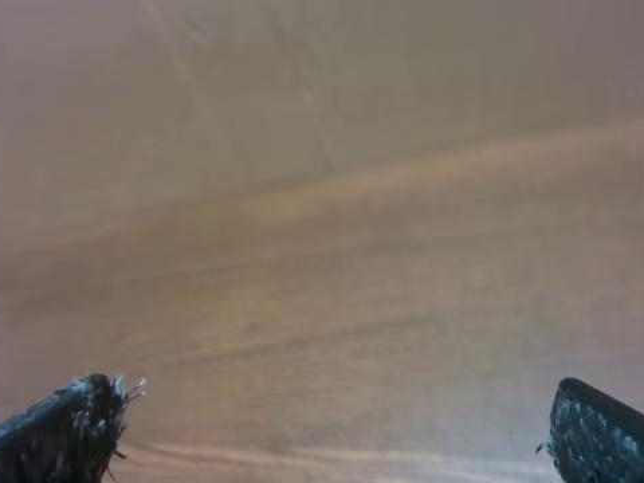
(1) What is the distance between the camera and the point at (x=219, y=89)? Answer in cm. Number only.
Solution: 56.1
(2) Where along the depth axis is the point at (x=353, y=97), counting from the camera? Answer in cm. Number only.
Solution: 53.0
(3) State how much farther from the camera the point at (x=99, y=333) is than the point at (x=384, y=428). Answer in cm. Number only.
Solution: 21.6
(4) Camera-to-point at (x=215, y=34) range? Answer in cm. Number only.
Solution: 51.2
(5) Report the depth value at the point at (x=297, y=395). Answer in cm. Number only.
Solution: 36.5
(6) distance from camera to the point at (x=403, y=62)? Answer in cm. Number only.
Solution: 48.8
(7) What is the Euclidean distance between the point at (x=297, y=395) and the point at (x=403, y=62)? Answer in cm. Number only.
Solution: 37.1
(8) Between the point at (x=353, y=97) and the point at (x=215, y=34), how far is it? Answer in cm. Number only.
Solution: 17.7
